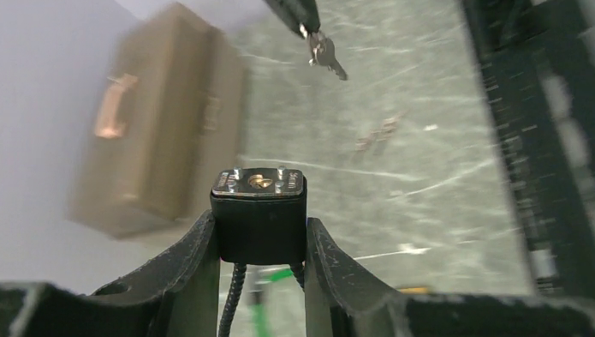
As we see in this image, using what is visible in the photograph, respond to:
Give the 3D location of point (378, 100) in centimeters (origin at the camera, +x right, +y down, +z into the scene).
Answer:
(13.0, -10.8, 60.4)

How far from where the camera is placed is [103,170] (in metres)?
0.595

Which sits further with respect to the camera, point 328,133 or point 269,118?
point 269,118

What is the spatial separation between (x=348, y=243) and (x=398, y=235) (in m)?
0.073

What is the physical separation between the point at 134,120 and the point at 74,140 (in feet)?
0.723

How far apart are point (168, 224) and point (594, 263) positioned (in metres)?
0.548

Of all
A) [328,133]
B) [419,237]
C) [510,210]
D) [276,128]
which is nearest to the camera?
[510,210]

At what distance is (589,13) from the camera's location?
1.568ft

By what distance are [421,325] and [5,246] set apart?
2.444 feet

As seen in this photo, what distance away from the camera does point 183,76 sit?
0.656 meters

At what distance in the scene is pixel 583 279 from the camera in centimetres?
37.8

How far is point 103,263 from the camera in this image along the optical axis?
0.715 meters

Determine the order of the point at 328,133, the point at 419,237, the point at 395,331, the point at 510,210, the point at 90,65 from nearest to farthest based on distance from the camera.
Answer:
1. the point at 395,331
2. the point at 510,210
3. the point at 419,237
4. the point at 328,133
5. the point at 90,65

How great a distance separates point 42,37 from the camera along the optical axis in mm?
717

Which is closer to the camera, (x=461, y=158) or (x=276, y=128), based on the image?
(x=461, y=158)

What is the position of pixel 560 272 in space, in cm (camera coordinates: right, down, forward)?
(27.5, 10.9, 39.1)

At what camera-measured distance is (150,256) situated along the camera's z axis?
78.9 centimetres

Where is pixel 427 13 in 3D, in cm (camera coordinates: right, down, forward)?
(21.3, -25.4, 62.0)

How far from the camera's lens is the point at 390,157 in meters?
0.553

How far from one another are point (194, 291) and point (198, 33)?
2.329 feet

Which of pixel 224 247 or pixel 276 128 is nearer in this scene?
pixel 224 247

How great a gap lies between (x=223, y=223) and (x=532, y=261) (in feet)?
1.339

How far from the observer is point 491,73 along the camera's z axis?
20.36 inches
